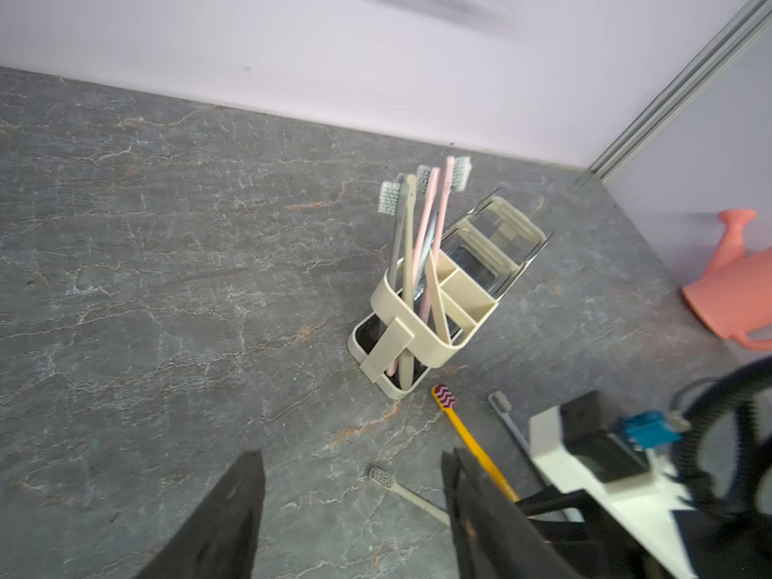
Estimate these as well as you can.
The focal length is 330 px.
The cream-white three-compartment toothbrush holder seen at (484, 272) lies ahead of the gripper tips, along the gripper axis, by 25.9 cm.
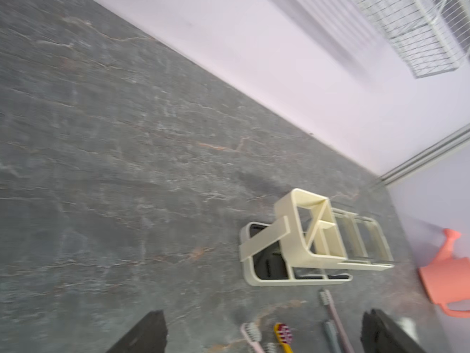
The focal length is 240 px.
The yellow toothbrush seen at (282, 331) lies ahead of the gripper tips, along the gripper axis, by 13.1 cm.
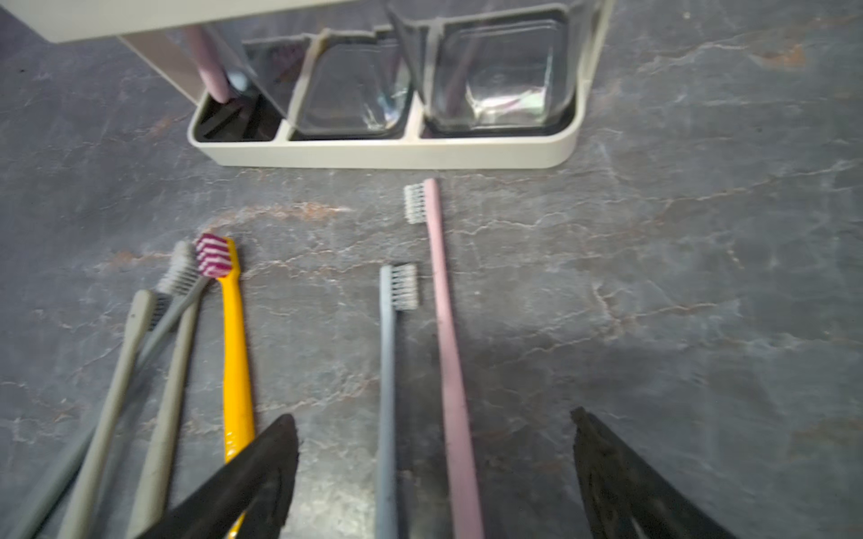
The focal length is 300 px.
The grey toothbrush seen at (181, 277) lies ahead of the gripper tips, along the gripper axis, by 7.4 cm.
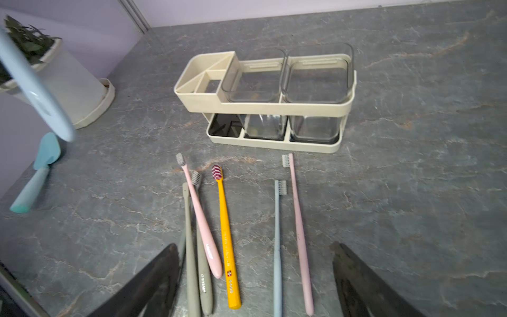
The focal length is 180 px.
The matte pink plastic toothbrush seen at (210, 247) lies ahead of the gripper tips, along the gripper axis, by 10.0 cm.
